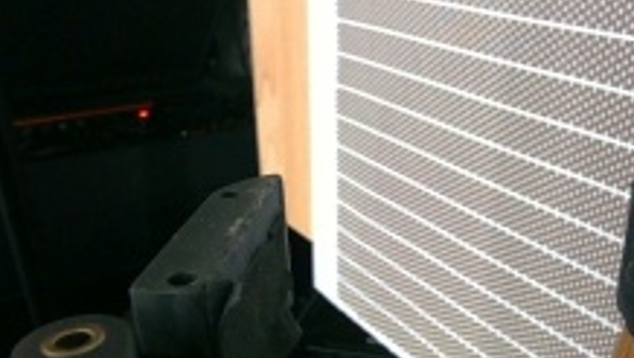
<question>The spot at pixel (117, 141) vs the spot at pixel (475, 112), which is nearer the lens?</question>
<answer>The spot at pixel (475, 112).</answer>
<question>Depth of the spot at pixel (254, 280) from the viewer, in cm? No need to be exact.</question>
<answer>About 9 cm.</answer>
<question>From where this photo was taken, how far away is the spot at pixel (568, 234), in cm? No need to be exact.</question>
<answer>About 18 cm.</answer>
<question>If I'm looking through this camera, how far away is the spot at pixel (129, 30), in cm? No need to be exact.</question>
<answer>About 143 cm.</answer>
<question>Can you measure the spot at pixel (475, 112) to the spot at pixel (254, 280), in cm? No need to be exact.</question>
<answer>About 13 cm.</answer>
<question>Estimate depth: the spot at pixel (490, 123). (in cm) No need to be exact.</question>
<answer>About 20 cm.</answer>
